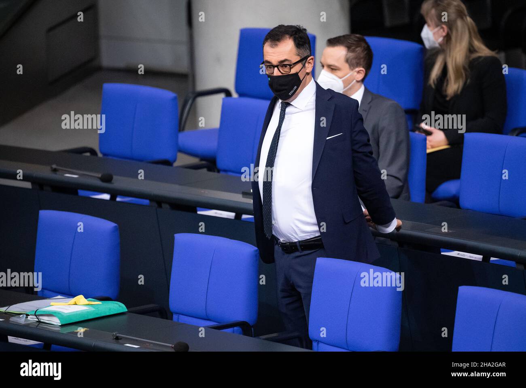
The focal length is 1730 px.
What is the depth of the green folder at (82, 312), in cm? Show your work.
Edges: (28, 316), (126, 307)
Real size across the line of sight: about 33.4 cm
Apparent size = sqrt((126 - 28)^2 + (316 - 307)^2) = 98 px
Depth = focal length * real size / apparent size = 1730 * 33.4 / 98 = 589.6 cm
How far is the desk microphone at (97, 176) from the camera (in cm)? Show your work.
Edges: (50, 169), (113, 179)
Real size across the line of sight: about 30.7 cm
Apparent size = sqrt((113 - 50)^2 + (179 - 169)^2) = 64 px
Depth = focal length * real size / apparent size = 1730 * 30.7 / 64 = 829.9 cm
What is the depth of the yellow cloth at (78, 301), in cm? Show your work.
Edges: (50, 303), (99, 302)
Real size across the line of sight: about 17.4 cm
Apparent size = sqrt((99 - 50)^2 + (303 - 302)^2) = 49 px
Depth = focal length * real size / apparent size = 1730 * 17.4 / 49 = 614.3 cm
